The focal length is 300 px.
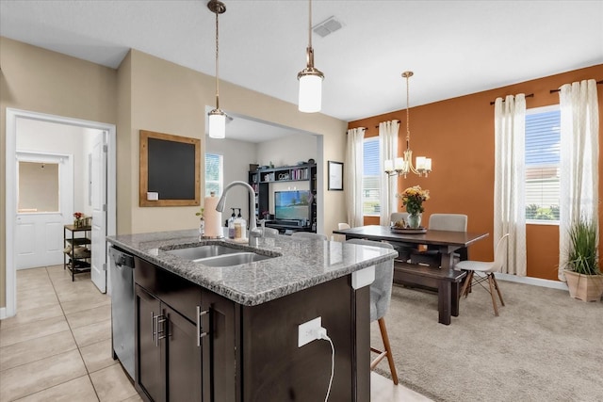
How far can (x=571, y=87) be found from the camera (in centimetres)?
374

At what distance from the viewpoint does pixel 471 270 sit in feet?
10.6

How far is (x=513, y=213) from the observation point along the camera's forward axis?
4.12 m

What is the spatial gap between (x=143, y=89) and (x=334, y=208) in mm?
3831

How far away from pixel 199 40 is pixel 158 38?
39 centimetres

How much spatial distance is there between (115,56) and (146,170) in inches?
52.9

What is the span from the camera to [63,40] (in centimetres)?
300

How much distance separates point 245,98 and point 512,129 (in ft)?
12.4

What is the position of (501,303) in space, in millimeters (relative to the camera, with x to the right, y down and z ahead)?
(2196, 1126, 3252)

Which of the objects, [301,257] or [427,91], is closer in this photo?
[301,257]

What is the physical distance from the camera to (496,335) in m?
2.53

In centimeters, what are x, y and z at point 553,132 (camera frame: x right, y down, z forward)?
(336, -92, 395)

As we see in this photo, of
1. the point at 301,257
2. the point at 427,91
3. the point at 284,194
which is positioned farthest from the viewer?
the point at 284,194

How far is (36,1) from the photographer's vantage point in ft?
7.98

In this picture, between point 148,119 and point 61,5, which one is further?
point 148,119

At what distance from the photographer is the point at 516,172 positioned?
4.12 metres

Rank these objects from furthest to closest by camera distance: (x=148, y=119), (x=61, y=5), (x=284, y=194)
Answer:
(x=284, y=194) > (x=148, y=119) > (x=61, y=5)

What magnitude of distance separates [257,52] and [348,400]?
3.30 m

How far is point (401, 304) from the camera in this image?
10.8ft

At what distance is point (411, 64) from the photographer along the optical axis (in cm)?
363

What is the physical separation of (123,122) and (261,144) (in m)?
4.86

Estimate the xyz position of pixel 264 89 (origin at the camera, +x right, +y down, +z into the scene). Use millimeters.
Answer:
(-550, -1642, 4379)

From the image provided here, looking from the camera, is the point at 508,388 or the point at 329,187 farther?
the point at 329,187
